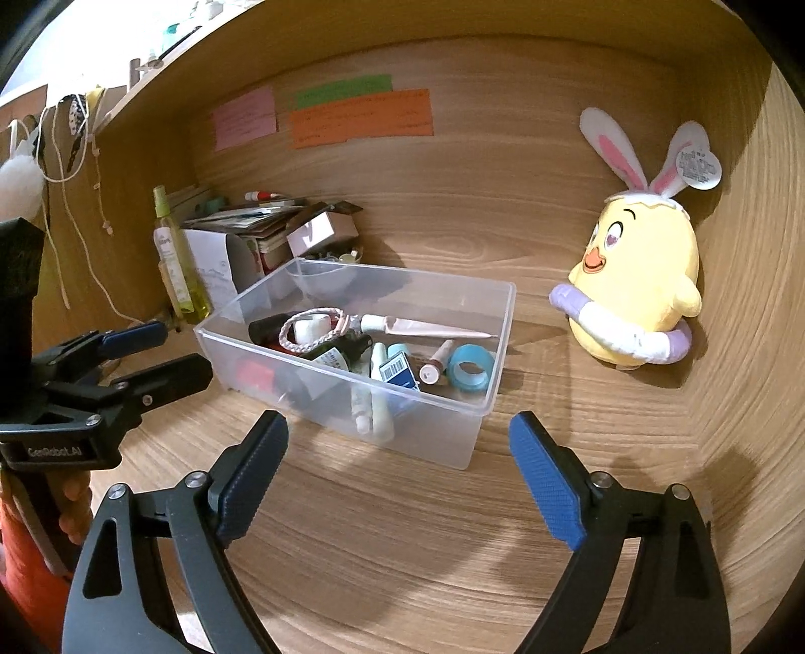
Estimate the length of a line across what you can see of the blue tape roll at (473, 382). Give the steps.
True size ~ 4.0 cm
Edge pixels: (464, 391), (475, 344)
Apparent size = sqrt((475 - 464)**2 + (391 - 344)**2) = 48 px
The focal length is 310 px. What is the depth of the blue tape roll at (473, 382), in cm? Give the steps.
Depth = focal length * true size / apparent size = 310 * 4.0 / 48 = 25.8 cm
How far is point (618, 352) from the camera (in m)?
0.205
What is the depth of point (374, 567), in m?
0.149
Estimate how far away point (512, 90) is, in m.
0.256
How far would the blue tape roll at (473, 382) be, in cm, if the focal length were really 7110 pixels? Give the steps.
Depth = focal length * true size / apparent size = 7110 * 4.0 / 48 = 592.5 cm
